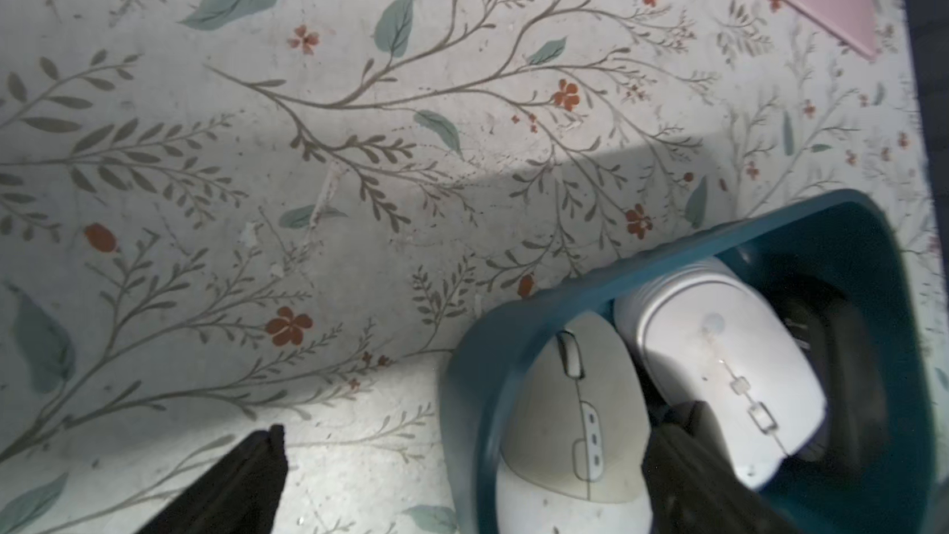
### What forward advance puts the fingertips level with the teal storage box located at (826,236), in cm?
9.8

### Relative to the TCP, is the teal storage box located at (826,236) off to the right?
yes

